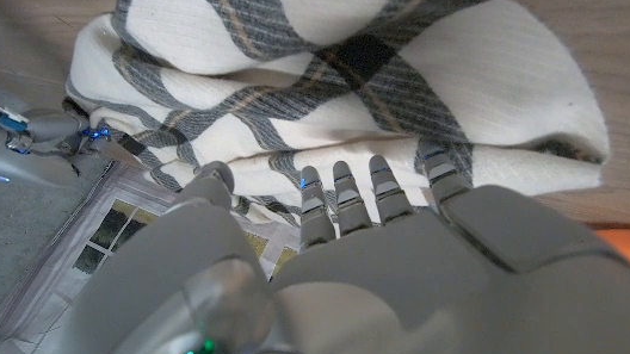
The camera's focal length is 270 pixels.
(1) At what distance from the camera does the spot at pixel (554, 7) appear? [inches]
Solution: Roughly 4.3 in.
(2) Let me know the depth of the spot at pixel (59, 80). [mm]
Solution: Looks like 456 mm.
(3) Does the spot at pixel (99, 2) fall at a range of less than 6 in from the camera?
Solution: no
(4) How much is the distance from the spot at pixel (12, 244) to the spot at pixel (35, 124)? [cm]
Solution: 69.6 cm or so.
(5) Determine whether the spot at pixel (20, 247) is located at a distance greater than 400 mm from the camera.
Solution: yes
